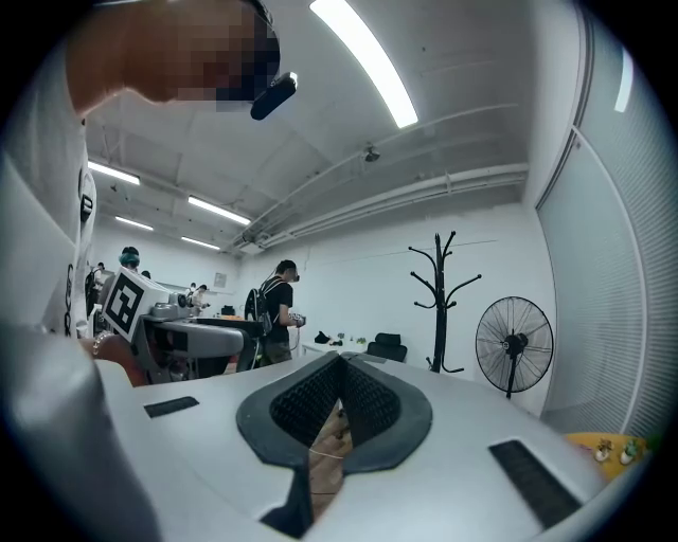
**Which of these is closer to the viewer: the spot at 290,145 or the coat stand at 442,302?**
the coat stand at 442,302

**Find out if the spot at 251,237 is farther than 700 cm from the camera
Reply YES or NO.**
NO

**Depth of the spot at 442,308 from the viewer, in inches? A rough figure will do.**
28 in

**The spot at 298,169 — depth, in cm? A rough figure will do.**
259 cm

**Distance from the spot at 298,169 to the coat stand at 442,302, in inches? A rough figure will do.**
120 in

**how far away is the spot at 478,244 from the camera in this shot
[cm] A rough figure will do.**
161 cm

